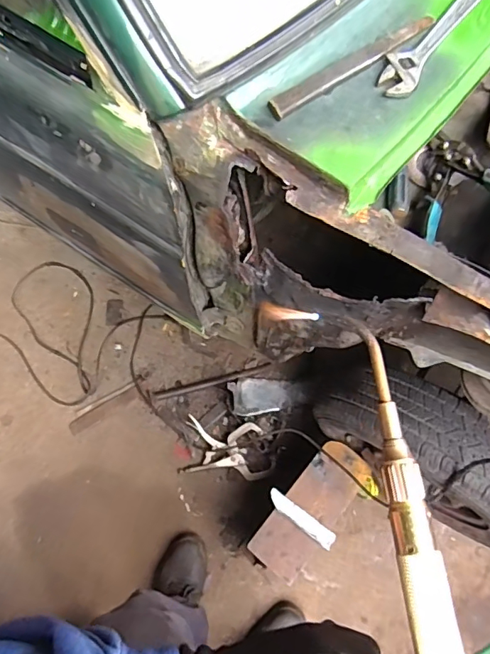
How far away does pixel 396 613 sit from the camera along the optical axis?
126.5 centimetres

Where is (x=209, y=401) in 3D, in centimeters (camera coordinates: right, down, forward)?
(-10.6, 22.2, 145.2)

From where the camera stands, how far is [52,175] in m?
0.68

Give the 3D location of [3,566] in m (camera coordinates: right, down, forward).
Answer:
(-0.635, 0.632, 1.292)

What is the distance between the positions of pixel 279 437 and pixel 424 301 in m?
0.87

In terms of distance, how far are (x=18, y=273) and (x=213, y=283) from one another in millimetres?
1066

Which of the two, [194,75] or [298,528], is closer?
[194,75]

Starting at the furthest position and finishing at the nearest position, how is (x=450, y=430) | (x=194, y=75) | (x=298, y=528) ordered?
(x=298, y=528) > (x=450, y=430) > (x=194, y=75)

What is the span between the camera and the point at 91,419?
1.43 metres

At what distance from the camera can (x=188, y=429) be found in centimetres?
141.4

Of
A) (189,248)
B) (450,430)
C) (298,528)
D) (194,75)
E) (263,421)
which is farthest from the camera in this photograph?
(263,421)

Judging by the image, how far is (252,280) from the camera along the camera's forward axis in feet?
2.42

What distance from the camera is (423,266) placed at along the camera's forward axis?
0.53 m

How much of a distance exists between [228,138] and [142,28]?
0.446 ft

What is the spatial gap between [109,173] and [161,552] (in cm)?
106.0

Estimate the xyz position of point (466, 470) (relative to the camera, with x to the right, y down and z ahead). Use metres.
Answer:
(0.364, 0.236, 0.808)

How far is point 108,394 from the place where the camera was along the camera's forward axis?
145.5 centimetres

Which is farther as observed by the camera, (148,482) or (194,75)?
(148,482)

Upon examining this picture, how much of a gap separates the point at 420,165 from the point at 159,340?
101.9 centimetres

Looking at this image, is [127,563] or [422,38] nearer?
[422,38]

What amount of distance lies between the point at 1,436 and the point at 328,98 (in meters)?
1.31

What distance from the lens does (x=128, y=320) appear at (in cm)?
156.7

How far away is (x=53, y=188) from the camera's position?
707mm
